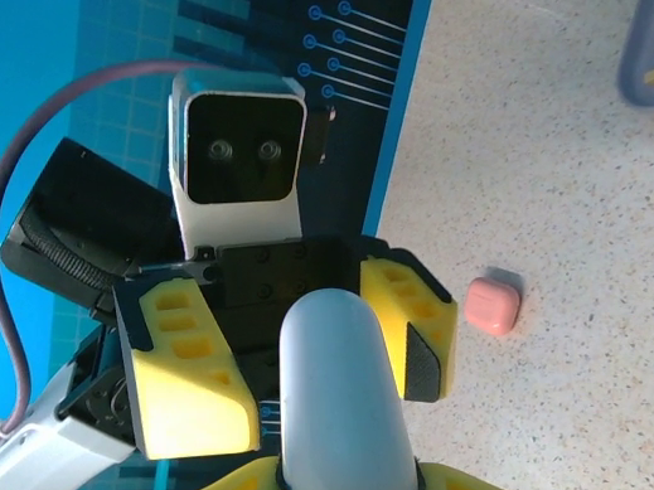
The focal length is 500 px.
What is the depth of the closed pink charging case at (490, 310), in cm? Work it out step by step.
True span ≈ 4.5 cm
Endpoints: (483, 331), (500, 282)
Span in the image = sqrt((500 - 483)^2 + (331 - 282)^2) = 52 px
Distance = focal length * true span / span in the image = 500 * 4.5 / 52 = 43.3 cm
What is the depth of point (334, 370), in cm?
8.6
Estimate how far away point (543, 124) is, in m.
0.416
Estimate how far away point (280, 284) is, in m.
0.203
